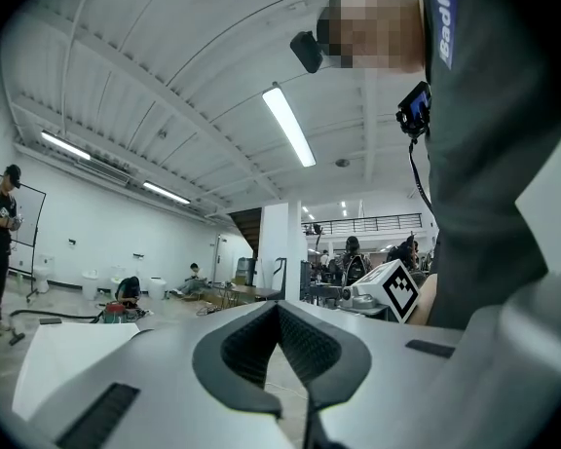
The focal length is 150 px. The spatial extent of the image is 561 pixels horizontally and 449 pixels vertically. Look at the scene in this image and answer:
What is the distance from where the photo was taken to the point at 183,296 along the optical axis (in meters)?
3.407

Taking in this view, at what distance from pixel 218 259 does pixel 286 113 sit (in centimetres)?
469.0

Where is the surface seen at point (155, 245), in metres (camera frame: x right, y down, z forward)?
(-3.716, 0.608, 3.525)

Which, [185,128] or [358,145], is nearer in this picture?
[185,128]

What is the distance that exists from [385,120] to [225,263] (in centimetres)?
545.4

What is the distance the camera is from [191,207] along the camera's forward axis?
174.39 inches

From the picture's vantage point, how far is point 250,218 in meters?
4.394

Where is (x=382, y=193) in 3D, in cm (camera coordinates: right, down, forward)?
(212.9, -66.7, 272.3)

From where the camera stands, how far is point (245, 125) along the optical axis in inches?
70.26

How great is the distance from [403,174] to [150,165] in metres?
5.125

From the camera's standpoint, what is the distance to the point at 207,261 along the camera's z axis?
510.6 centimetres

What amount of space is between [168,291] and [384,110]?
5831 mm

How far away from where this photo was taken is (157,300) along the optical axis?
2785 millimetres

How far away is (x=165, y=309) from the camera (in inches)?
94.98

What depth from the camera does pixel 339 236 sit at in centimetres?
645.4

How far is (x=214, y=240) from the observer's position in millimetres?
5489

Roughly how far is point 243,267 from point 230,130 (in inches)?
148.93

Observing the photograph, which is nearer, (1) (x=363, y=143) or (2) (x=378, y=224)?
(1) (x=363, y=143)

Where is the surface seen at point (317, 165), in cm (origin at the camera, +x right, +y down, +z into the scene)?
(67.0, -109.2, 256.8)

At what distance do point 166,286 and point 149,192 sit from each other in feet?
9.118

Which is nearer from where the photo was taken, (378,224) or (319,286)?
(319,286)

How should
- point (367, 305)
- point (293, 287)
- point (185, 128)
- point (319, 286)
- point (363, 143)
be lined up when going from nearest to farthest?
point (367, 305) < point (185, 128) < point (363, 143) < point (319, 286) < point (293, 287)

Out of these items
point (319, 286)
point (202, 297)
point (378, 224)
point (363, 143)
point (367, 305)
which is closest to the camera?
point (367, 305)
